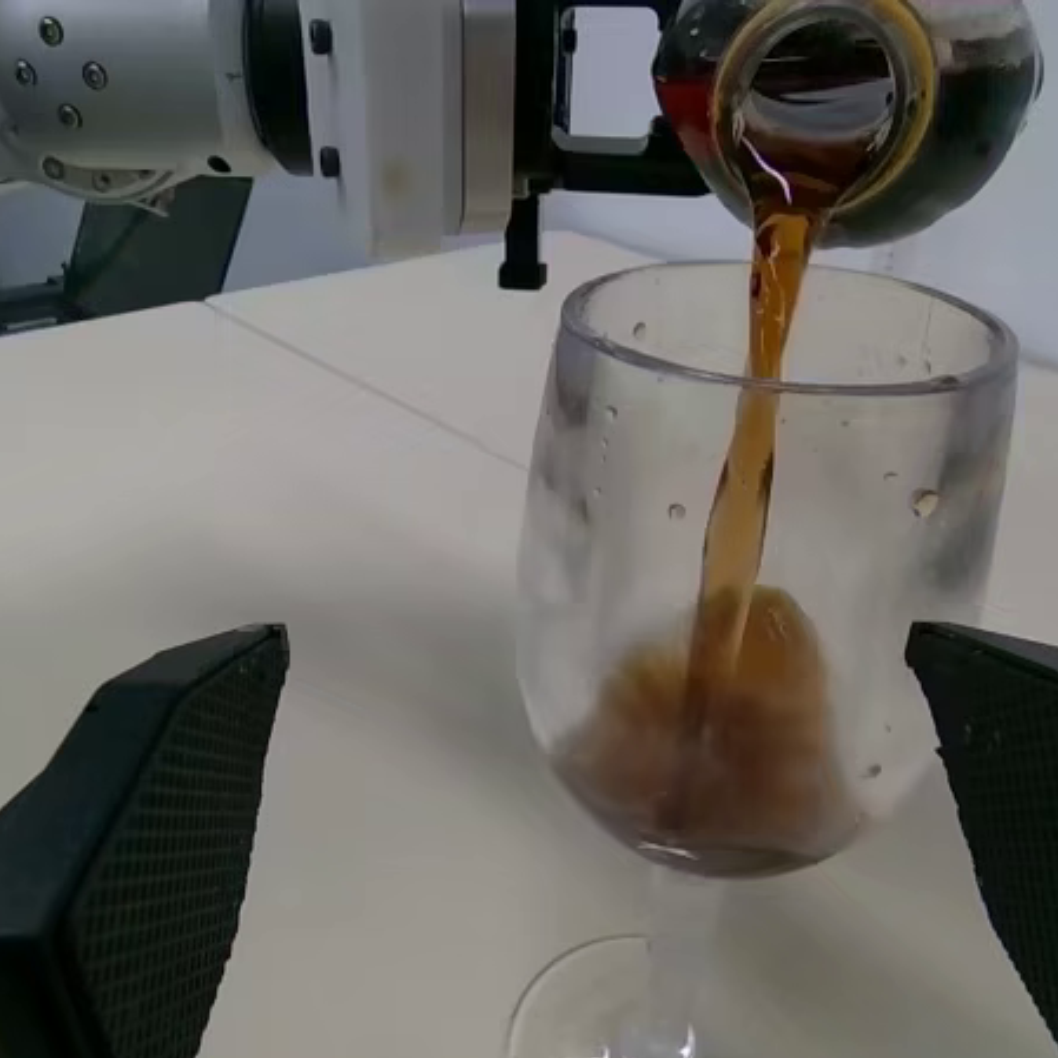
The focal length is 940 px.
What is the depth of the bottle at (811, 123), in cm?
13.7
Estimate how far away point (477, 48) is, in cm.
15.6
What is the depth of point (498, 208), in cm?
17.3
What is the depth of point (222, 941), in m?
0.081
